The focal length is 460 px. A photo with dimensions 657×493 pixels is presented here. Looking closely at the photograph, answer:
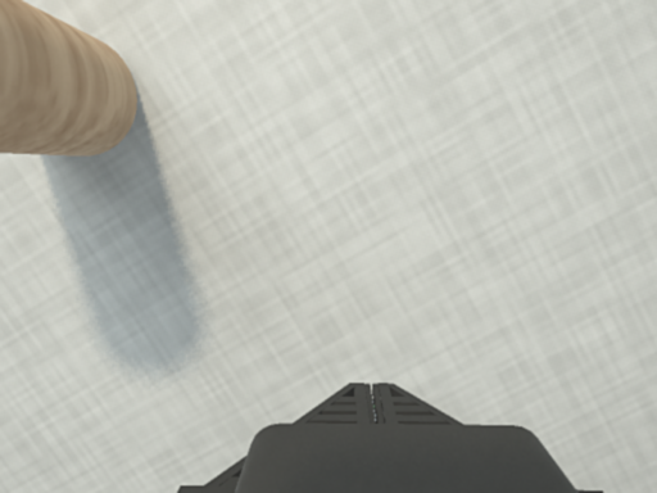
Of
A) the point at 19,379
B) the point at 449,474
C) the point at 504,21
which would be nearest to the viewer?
the point at 449,474

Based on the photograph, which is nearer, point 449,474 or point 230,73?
point 449,474

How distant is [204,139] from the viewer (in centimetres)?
15.1

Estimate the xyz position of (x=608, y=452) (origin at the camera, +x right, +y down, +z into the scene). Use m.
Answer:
(0.101, 0.074, 0.166)

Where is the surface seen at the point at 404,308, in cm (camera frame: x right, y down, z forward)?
(2.6, 2.1, 15.9)

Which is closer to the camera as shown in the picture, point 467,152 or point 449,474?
point 449,474

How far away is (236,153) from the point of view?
152 millimetres

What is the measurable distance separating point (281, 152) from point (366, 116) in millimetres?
30

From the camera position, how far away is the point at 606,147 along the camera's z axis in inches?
5.81

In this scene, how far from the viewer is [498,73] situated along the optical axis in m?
0.145

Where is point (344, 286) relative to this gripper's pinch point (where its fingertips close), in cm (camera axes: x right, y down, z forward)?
(-0.8, -3.2, 0.8)

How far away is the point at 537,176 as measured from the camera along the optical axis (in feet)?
0.492

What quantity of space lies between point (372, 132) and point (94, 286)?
0.110 metres

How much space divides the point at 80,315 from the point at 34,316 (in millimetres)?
17

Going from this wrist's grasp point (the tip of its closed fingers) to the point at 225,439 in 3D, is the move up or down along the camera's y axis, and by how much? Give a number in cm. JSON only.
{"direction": "down", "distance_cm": 2.5}

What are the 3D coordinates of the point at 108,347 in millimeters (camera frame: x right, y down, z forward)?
(-79, 36, 165)

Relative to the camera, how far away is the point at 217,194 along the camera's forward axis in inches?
6.08

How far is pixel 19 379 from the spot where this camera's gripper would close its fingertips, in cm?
12.8

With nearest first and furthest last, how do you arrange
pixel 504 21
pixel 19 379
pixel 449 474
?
pixel 449 474 → pixel 504 21 → pixel 19 379

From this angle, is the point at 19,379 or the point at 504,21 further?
the point at 19,379

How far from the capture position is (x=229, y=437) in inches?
6.68

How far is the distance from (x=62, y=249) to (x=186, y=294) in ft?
0.149

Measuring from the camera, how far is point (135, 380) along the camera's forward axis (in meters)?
0.167

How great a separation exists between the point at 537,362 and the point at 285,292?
0.091 meters

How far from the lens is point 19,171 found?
15.5 centimetres

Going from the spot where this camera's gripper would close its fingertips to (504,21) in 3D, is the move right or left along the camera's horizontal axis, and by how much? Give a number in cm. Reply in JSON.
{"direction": "right", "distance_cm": 4.0}

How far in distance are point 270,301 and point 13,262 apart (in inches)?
3.57
